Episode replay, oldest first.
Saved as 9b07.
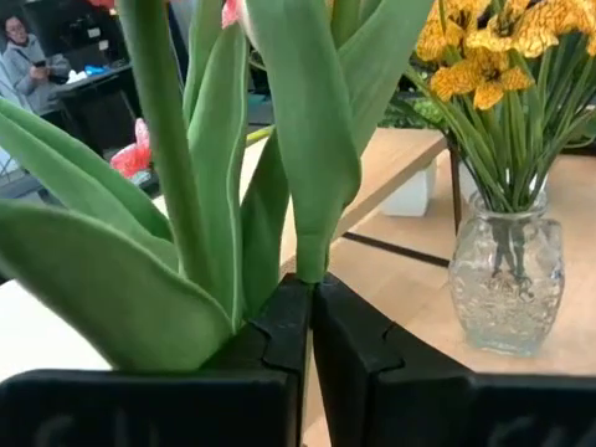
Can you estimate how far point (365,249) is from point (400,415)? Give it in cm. 45.2 cm
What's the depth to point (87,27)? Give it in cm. 286.4 cm
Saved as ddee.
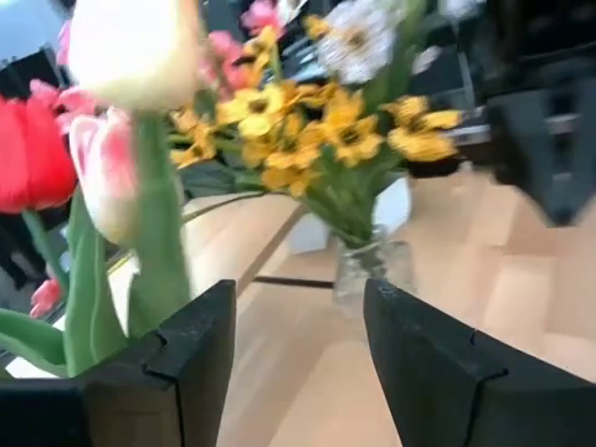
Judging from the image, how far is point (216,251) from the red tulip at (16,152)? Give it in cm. 26.3 cm
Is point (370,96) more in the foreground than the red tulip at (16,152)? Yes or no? no
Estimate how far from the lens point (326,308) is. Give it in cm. 49.2 cm
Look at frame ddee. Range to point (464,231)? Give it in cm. 51.8 cm
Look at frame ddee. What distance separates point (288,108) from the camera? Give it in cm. 22.7 cm
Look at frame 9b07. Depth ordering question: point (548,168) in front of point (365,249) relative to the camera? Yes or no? yes
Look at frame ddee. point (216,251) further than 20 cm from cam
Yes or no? yes
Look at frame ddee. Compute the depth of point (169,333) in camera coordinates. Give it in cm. 7.1 cm
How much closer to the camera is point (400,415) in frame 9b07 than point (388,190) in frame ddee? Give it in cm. 48.1 cm
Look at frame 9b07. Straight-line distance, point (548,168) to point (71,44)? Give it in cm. 343.9 cm
